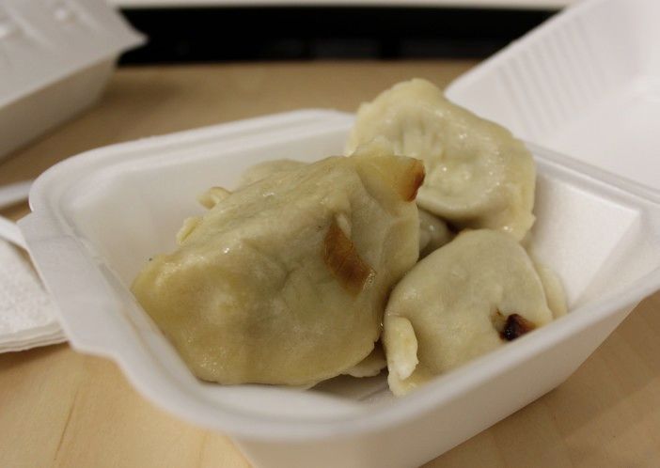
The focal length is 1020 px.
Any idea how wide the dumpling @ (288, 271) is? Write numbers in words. Five centimetres
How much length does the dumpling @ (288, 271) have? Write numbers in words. Seven centimetres
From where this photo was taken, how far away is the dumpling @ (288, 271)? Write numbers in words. Twenty-three centimetres
